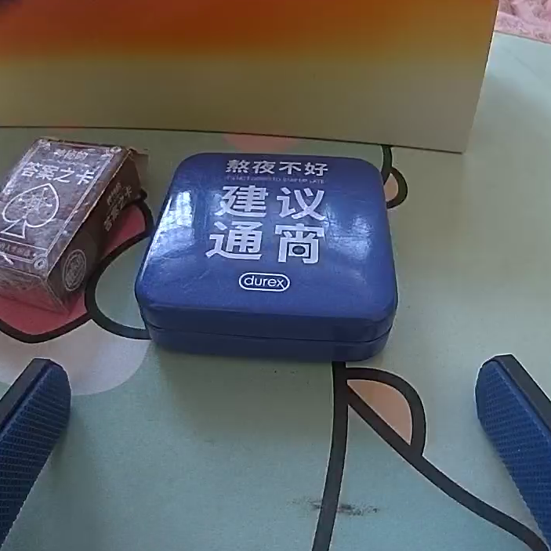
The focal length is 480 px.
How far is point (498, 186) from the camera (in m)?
0.172
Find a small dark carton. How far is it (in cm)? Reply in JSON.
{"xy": [35, 241], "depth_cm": 12.6}
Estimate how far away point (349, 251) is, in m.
0.120
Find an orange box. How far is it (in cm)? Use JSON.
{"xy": [283, 32], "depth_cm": 16.0}
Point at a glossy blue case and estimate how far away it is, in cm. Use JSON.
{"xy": [270, 255], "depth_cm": 11.9}
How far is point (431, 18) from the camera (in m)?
0.148
